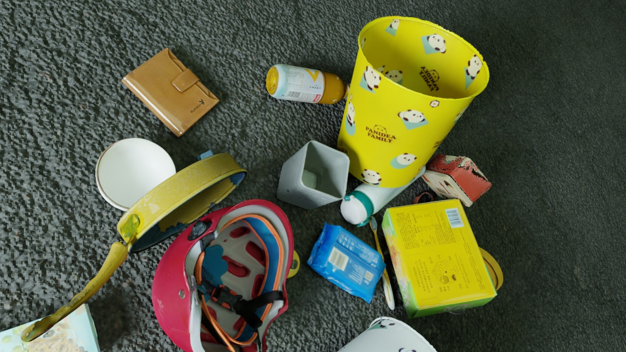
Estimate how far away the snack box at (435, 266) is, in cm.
87.7
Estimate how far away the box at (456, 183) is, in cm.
96.9
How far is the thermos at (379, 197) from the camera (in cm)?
93.6
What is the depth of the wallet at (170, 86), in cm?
78.0
